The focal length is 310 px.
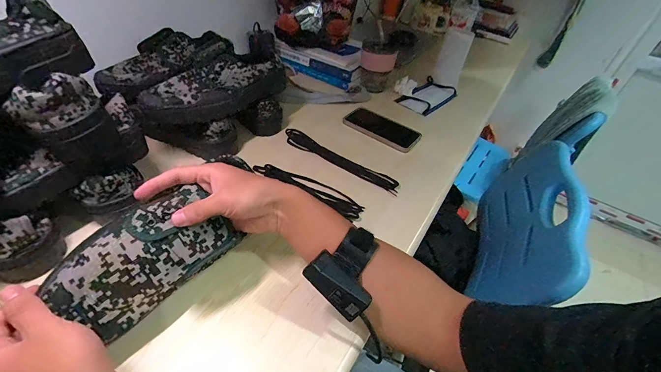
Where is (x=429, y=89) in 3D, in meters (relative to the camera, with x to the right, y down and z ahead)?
(0.275, -0.269, 0.857)

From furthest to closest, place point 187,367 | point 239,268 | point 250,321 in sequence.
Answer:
point 239,268
point 250,321
point 187,367

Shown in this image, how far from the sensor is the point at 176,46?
573 mm

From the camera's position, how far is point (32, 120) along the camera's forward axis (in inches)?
11.68

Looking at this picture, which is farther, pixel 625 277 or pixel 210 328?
pixel 625 277

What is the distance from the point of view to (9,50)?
0.284 metres

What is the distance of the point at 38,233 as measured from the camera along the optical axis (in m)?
0.335

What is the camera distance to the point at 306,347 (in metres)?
0.330

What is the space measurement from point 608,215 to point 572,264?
4.535 ft

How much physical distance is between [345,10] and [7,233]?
796mm

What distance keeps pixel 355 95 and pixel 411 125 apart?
44.7 centimetres

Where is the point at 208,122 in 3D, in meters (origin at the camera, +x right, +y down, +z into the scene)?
(-0.190, -0.100, 0.480)

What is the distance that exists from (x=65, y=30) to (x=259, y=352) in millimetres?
395

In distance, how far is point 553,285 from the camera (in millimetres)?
436

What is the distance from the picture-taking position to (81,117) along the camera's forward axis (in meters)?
0.320

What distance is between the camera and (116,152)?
0.385 m

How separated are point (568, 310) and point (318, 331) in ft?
0.783

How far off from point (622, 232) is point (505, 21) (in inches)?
43.28

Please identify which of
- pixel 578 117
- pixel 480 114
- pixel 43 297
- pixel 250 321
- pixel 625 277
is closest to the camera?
pixel 43 297

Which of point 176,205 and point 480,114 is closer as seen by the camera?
point 176,205

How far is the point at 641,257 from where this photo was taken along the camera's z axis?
141.0 cm

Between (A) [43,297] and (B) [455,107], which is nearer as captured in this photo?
(A) [43,297]

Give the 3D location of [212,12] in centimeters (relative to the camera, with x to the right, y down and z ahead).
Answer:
(-29.4, -43.0, 76.2)
